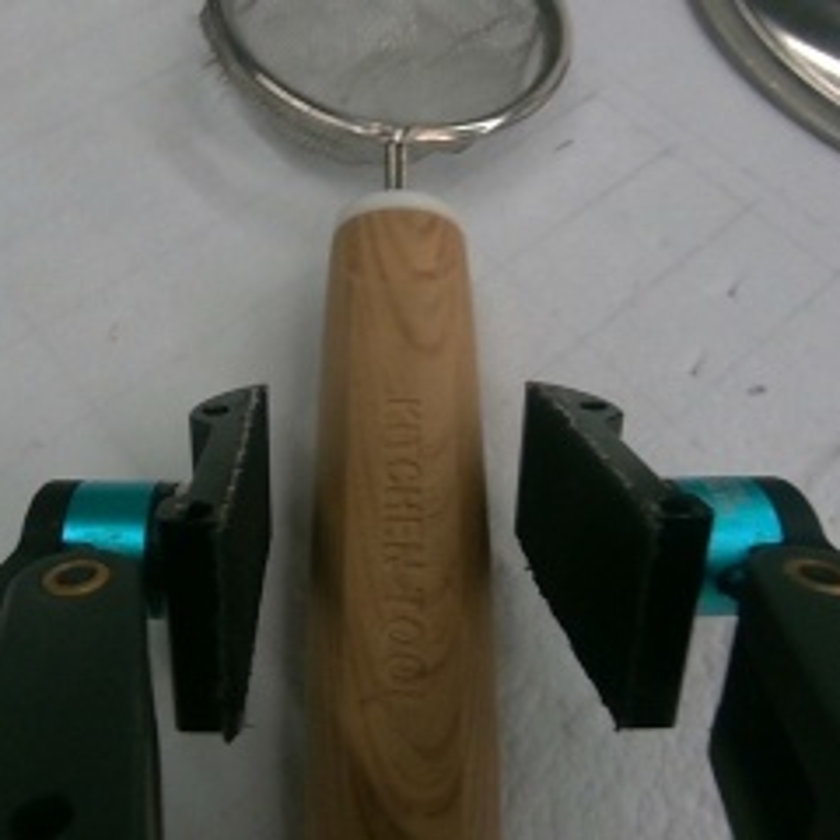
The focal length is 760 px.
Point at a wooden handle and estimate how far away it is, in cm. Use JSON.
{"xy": [404, 726], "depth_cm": 7.5}
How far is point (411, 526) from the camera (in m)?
0.08
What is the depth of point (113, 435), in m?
0.12
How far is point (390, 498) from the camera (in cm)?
8.5
